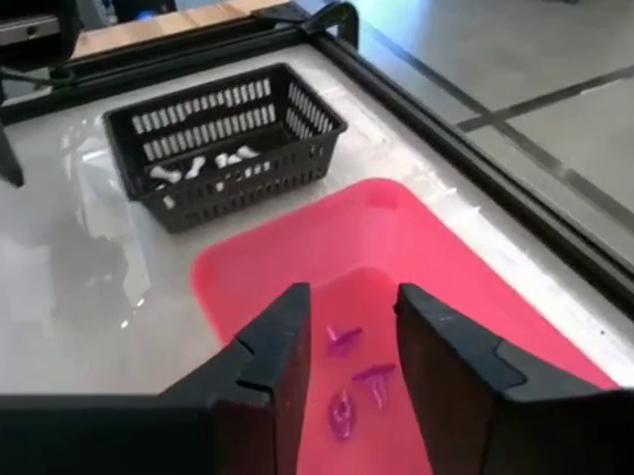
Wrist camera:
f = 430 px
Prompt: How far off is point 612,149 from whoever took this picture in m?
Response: 1.65 m.

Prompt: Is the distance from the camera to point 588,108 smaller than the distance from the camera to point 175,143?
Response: Nope.

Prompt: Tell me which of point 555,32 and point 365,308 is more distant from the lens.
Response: Point 555,32.

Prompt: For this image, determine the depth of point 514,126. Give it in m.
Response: 1.78 m.

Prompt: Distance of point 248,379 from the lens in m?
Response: 0.06 m.

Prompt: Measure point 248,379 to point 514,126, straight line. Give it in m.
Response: 1.97 m.

